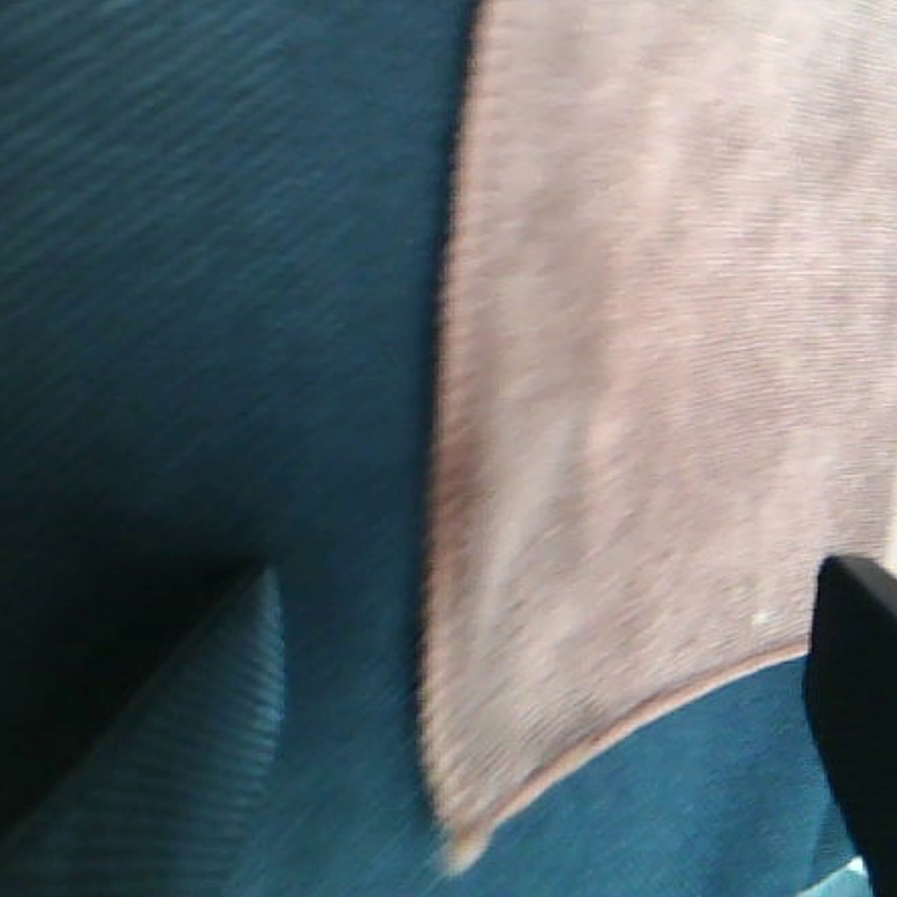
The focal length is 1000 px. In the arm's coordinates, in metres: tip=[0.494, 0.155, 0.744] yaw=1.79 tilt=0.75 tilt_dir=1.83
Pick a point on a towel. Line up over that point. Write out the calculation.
Towel: at (749, 331)
Spot straight below the gripper: (435, 566)
Gap right in the picture ≈ 0.078 m
Gap up in the picture ≈ 0.016 m
Picture right, in the arm's axes = (cos(yaw), sin(yaw)) = (cos(1.79), sin(1.79)) = (-0.217, 0.976)
Picture up, in the arm's axes = (-sin(yaw), cos(yaw)) = (-0.976, -0.217)
Move = gap right × picture right + gap up × picture up = 0.078 × (-0.217, 0.976) + 0.016 × (-0.976, -0.217) = (-0.033, 0.073) m
Goal = tip + move = (0.494, 0.155) + (-0.033, 0.073) = (0.461, 0.228) m
Length of the move = √((-0.033)² + 0.073²) = 0.080 m
Lined up to begin with (within 0.02 m)? 0.080 ≥ 0.02, so no
